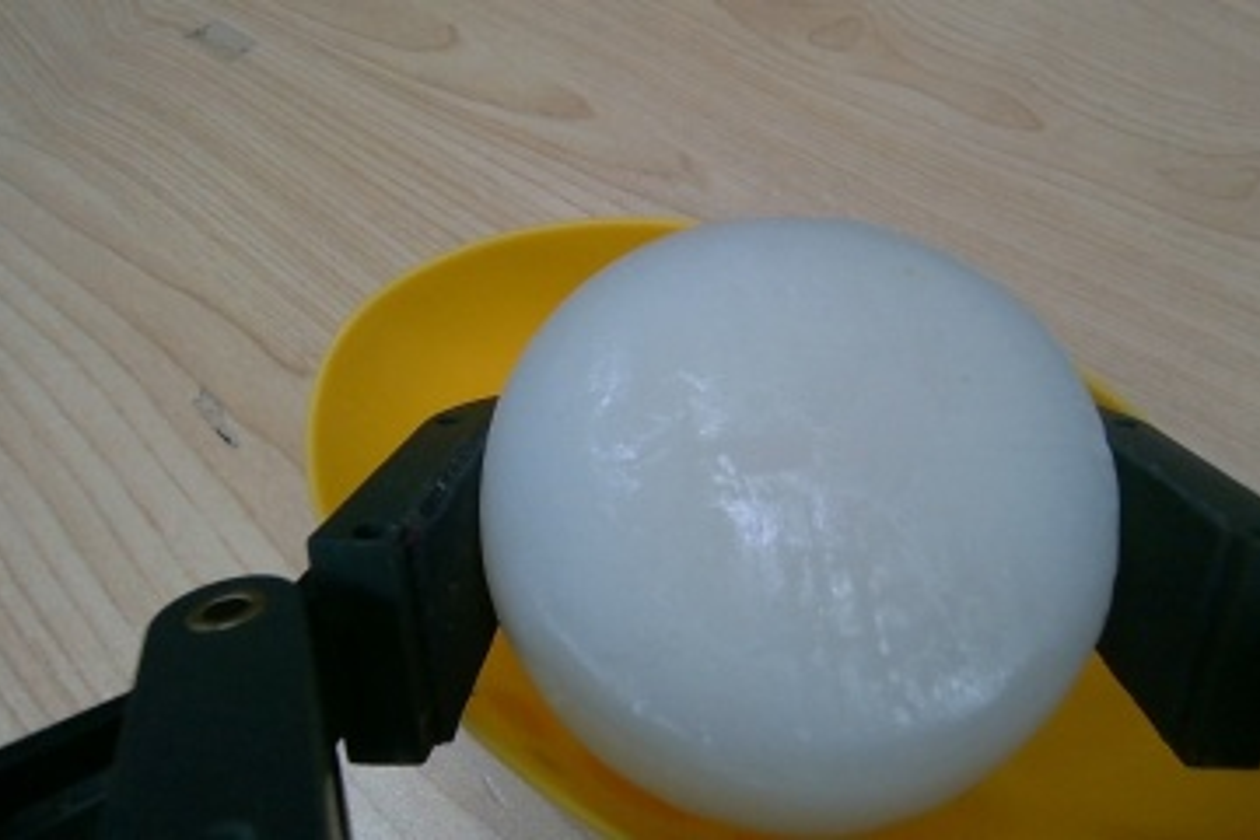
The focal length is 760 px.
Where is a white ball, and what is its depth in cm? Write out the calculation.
Location: (799, 481)
Edge pixels: (484, 526), (1114, 526)
Apparent size = 1114 - 484 = 630 px
Actual size ≈ 6.3 cm
Depth = focal length * actual size / apparent size = 760 * 6.3 / 630 = 7.6 cm
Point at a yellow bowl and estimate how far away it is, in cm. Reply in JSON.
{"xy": [428, 348], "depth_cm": 11.4}
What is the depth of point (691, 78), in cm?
19.8
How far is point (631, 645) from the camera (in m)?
0.067
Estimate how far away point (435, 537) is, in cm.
7.2
